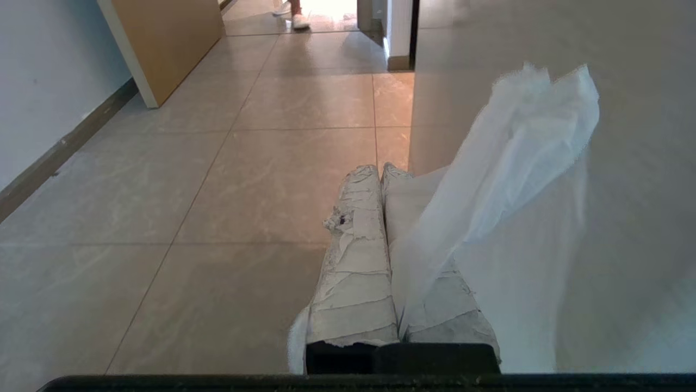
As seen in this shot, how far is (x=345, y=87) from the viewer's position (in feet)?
5.672

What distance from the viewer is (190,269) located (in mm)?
947

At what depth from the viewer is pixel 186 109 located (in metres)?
1.632

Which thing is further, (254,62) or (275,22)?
(275,22)

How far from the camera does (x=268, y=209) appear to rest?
43.70 inches

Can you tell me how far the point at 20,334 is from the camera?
32.60 inches

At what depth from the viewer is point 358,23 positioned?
2344 mm

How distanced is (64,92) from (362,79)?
1.271 metres

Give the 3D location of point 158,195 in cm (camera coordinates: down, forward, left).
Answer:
(-0.8, 118.4, 64.1)

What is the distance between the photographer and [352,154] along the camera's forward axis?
4.294ft

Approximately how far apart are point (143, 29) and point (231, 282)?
50.83 inches

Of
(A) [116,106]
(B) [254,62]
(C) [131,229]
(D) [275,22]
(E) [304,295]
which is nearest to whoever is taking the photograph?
(E) [304,295]

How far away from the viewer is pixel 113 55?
1641 mm

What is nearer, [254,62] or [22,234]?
[22,234]

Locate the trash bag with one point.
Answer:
(511, 164)

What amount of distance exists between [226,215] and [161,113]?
0.836 metres

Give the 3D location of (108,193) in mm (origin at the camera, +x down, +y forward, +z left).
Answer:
(-15, 1204, 826)

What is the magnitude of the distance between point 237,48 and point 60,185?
1352 mm
